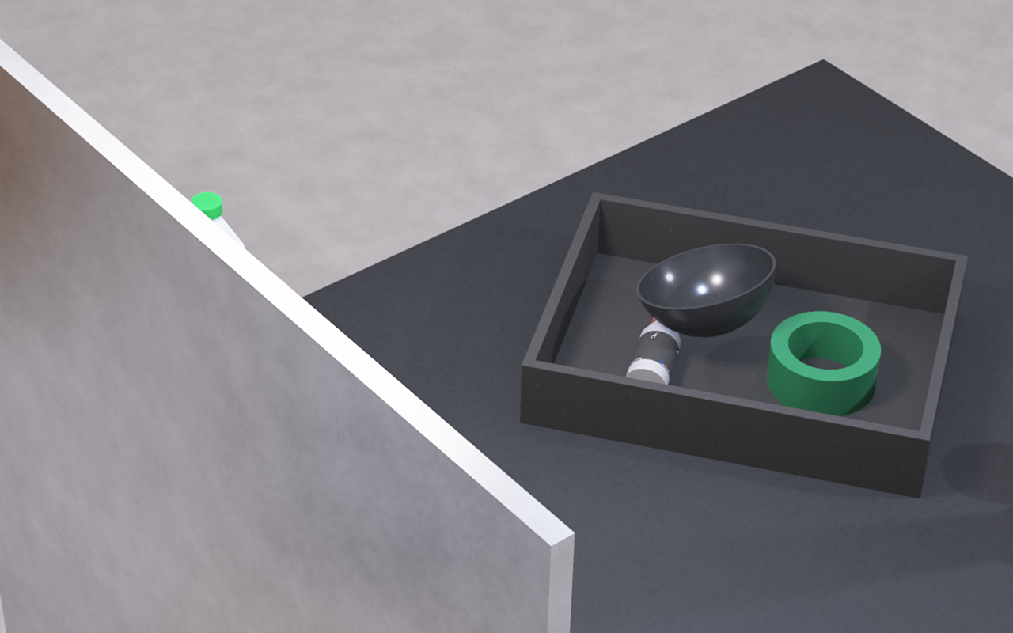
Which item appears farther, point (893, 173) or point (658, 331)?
point (893, 173)

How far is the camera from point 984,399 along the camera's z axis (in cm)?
258.4

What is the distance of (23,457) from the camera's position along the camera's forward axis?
242.6 centimetres

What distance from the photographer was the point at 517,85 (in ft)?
15.053

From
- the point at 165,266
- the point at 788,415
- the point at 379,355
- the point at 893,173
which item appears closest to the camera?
the point at 165,266

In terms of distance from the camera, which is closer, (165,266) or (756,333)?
(165,266)

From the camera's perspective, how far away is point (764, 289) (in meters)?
2.539

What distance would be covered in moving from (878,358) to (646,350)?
23.1 cm

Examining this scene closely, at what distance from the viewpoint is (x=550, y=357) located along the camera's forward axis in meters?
2.583

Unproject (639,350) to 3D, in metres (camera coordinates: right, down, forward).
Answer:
(0.134, 0.035, 2.570)

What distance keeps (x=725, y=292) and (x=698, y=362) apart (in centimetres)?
8.0

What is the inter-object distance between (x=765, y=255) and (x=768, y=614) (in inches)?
16.66

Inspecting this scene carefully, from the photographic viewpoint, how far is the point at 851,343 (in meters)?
2.593

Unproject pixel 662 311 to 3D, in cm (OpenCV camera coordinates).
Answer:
(15.6, -0.5, 254.0)

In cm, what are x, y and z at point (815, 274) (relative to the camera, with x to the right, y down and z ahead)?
(32.7, -4.5, 269.8)

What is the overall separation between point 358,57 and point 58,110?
8.600 feet

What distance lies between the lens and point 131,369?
6.969ft

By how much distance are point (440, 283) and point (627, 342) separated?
0.219 m

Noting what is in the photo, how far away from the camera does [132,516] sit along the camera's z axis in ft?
7.398

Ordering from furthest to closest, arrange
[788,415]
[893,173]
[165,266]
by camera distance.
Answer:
[893,173]
[788,415]
[165,266]

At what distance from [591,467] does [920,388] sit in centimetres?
35.9

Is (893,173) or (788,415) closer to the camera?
(788,415)

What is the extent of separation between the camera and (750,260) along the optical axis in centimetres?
262.2
